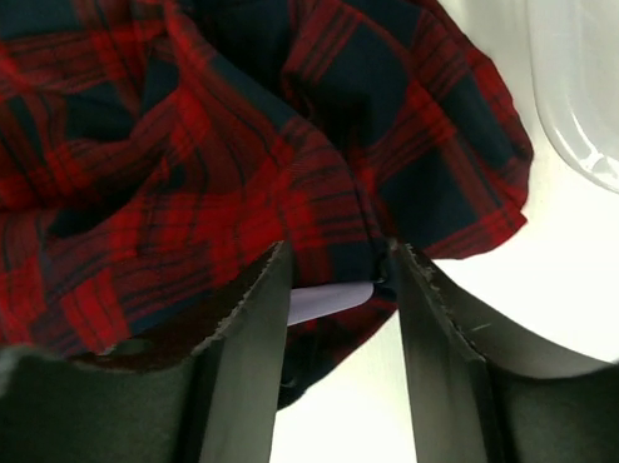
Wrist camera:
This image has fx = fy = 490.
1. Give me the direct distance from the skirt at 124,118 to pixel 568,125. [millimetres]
Roughly 254mm in a straight line.
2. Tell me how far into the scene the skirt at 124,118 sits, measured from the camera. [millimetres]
I'd say 300mm.
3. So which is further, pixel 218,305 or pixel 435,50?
Pixel 435,50 is deeper.
